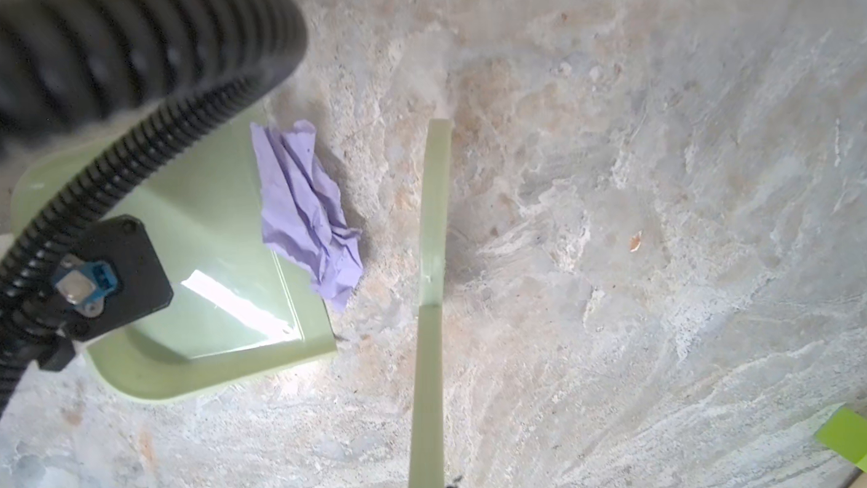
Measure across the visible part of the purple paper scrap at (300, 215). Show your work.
Real span ≈ 4.4 cm
Opposite edges: (261, 231), (340, 199)
Span in the image = √((340 − 261)² + (231 − 199)²) = 85 px
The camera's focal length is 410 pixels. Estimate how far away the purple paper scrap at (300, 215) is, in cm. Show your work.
Distance = focal length × real span / span in the image = 410 × 4.4 / 85 = 21.2 cm
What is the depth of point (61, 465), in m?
0.25
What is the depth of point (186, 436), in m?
0.25
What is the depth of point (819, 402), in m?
0.31
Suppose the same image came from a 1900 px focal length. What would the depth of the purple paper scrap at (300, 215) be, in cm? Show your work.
Distance = focal length × real span / span in the image = 1900 × 4.4 / 85 = 98.4 cm
